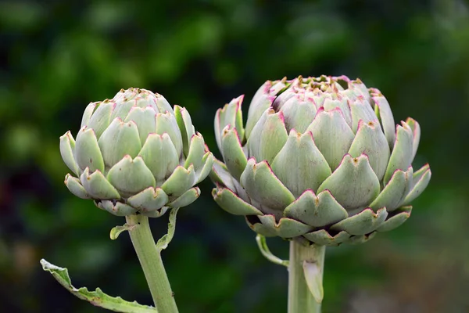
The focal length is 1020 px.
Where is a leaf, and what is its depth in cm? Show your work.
Location: (170, 232)
Edges: (160, 251), (177, 207)
Span in pixels = √((177 - 160)² + (251 - 207)²) = 47 px
Physical span ≈ 2.4 cm
Depth = focal length · physical span / span in pixels = 1020 · 2.4 / 47 = 52.1 cm
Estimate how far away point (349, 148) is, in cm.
53.0
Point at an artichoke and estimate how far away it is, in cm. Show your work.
Location: (316, 160)
Edges: (220, 149), (429, 173)
Span in pixels = √((429 - 220)² + (173 - 149)²) = 210 px
Physical span ≈ 11.0 cm
Depth = focal length · physical span / span in pixels = 1020 · 11.0 / 210 = 53.4 cm
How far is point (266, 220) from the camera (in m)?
0.535
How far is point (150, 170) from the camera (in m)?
0.498
